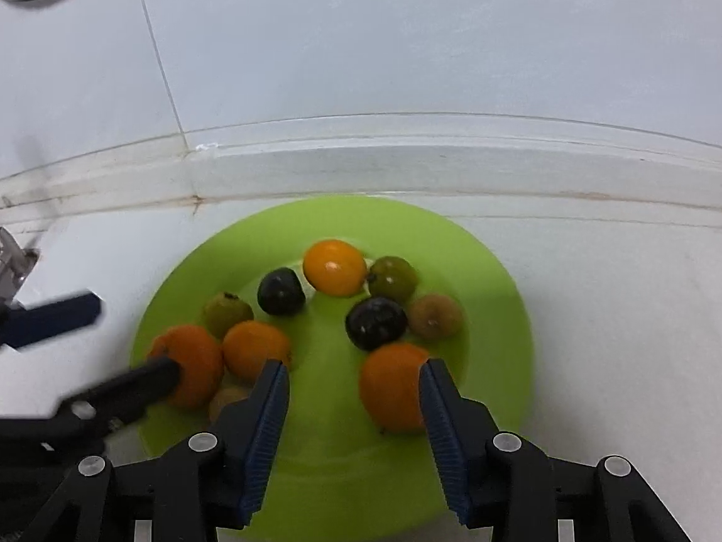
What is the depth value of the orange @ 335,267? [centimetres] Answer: Depth: 21.3 centimetres.
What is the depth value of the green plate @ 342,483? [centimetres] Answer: Depth: 14.9 centimetres.
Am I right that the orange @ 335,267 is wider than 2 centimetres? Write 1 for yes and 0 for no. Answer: 1
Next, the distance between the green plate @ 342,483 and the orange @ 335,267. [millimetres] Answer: My estimate is 113 millimetres.
